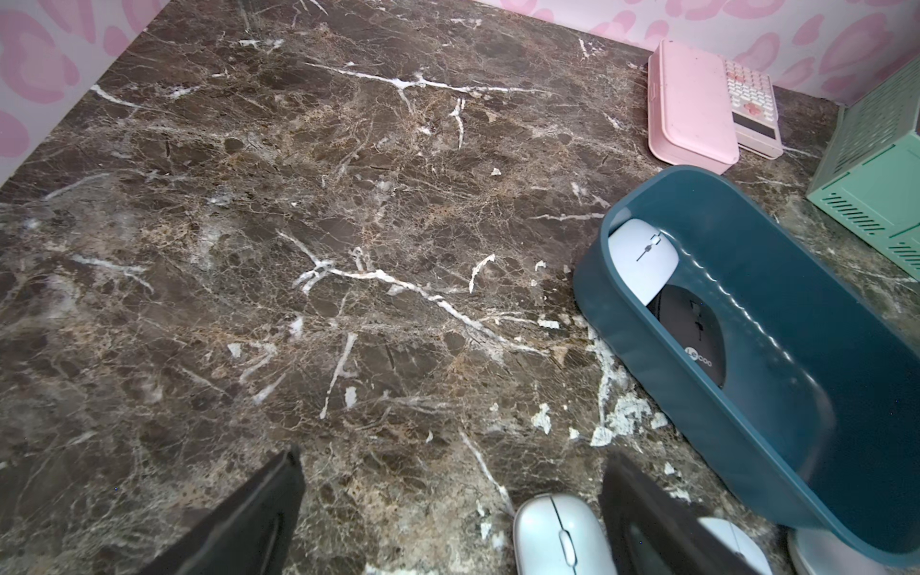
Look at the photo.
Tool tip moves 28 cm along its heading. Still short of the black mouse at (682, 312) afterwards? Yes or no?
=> No
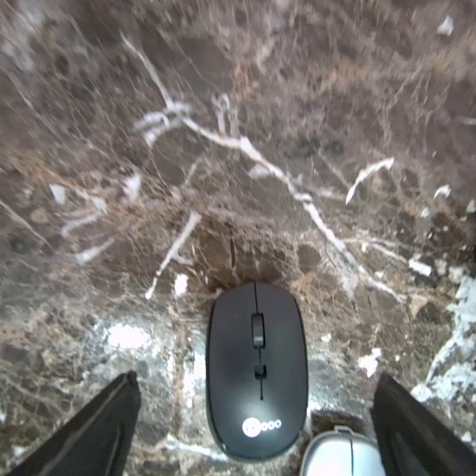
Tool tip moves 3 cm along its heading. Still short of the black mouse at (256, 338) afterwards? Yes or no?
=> Yes
